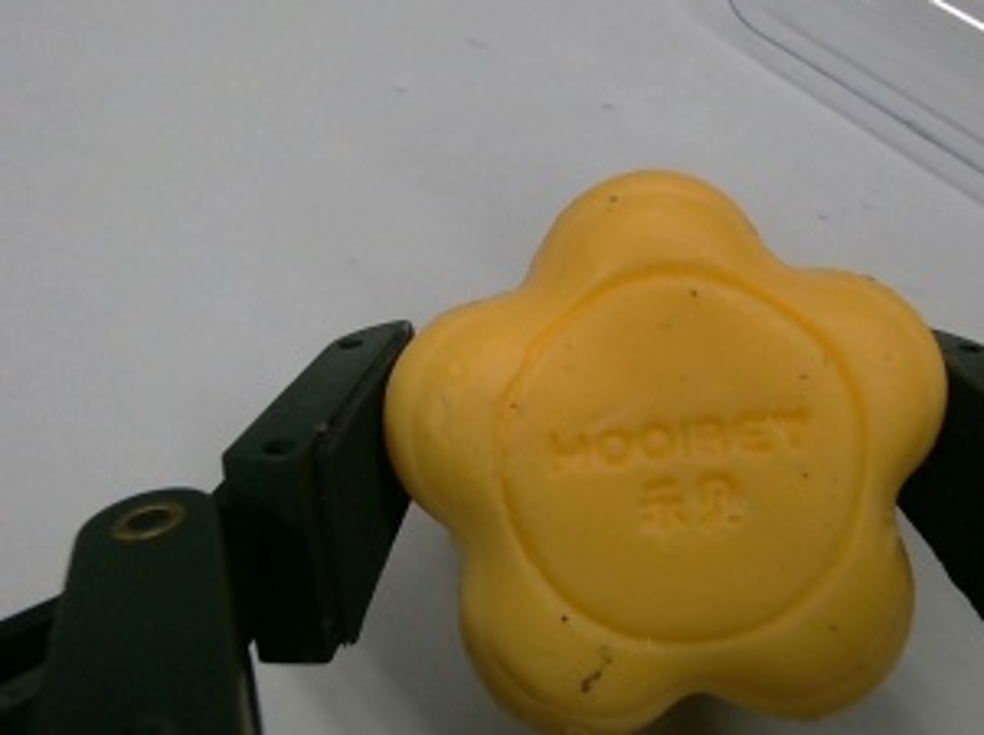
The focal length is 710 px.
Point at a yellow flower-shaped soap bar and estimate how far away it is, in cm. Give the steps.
Location: (661, 416)
Edges: (393, 452), (923, 452)
Apparent size = 923 - 393 = 530 px
Physical size ≈ 5.4 cm
Distance = focal length · physical size / apparent size = 710 · 5.4 / 530 = 7.2 cm
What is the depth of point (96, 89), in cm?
15.9
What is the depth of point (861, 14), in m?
0.17
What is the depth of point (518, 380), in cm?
6.8
